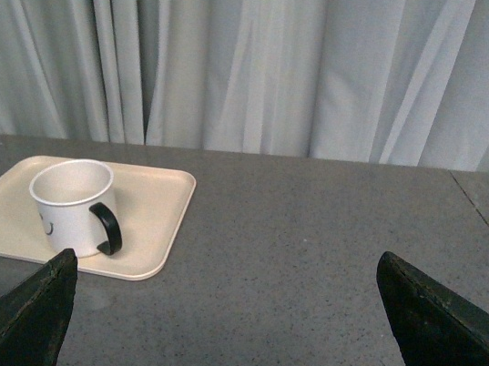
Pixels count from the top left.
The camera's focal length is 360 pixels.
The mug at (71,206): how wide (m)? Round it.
0.08

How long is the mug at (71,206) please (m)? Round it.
0.12

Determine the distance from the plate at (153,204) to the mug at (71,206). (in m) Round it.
0.16

